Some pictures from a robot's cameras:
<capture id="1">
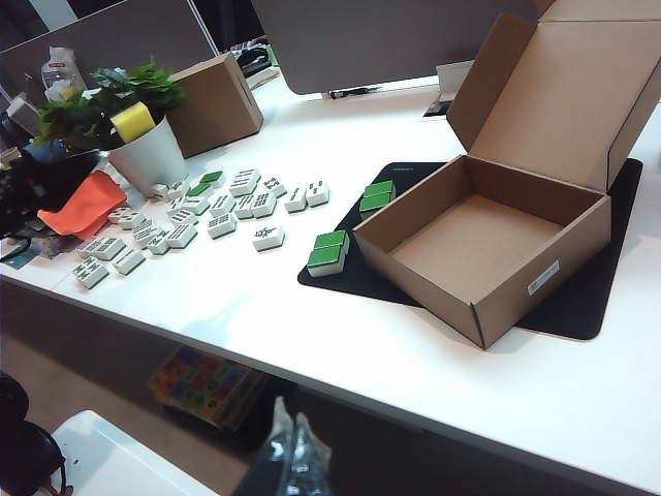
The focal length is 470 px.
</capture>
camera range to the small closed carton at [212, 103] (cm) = 108.5
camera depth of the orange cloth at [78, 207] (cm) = 97.0
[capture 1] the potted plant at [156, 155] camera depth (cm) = 98.6
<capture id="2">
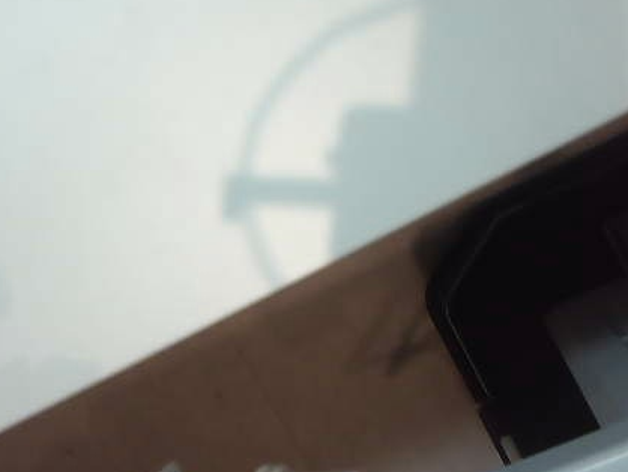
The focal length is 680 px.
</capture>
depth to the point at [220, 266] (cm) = 30.0
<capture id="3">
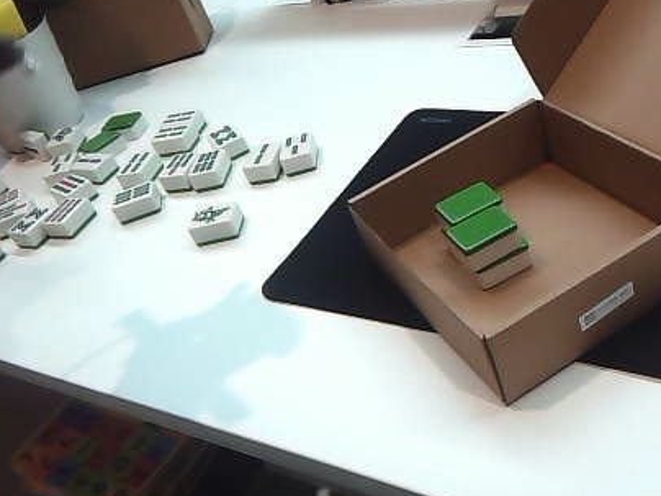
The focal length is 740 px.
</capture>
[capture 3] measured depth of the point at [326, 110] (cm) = 85.6
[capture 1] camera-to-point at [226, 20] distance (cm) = 142.8
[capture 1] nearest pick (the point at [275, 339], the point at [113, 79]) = point at [275, 339]
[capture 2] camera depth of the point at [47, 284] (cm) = 31.0
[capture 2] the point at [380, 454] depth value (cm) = 88.3
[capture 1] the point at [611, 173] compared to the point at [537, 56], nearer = point at [611, 173]
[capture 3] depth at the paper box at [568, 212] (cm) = 57.1
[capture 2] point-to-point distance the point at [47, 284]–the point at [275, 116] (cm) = 13.2
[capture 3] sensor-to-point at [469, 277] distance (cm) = 55.2
